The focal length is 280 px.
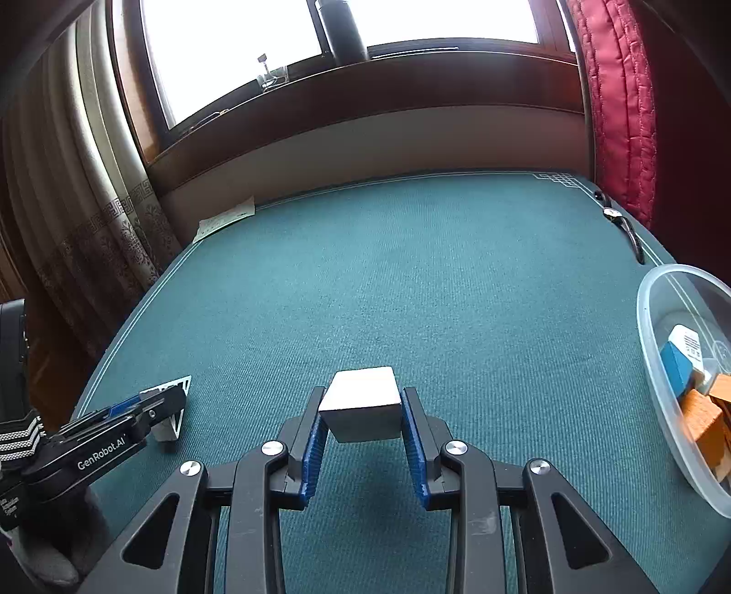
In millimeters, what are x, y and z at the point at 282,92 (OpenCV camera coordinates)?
(-166, -445, 395)

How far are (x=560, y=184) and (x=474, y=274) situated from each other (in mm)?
303

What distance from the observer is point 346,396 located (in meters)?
0.106

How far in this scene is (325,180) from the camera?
0.514 metres

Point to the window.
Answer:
(237, 50)

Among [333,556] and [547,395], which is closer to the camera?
[333,556]

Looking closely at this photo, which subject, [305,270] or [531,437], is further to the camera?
[305,270]

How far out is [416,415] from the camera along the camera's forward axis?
9.4cm

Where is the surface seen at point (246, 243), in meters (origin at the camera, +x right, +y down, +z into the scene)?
(-0.189, -0.121, 0.397)

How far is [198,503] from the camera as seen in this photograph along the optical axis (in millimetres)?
50

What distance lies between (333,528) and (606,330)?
226 millimetres

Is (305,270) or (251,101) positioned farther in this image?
(251,101)

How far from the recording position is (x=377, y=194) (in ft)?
1.342

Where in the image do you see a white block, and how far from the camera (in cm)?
(360,404), 9.8 cm

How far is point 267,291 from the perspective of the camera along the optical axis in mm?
286

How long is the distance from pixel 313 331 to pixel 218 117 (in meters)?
0.569

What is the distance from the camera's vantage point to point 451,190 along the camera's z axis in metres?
0.369

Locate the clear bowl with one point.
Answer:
(650,366)

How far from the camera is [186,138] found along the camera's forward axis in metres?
0.458

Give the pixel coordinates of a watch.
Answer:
[626,226]

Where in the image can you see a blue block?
(677, 363)

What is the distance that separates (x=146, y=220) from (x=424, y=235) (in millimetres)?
735

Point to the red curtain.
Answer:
[617, 104]
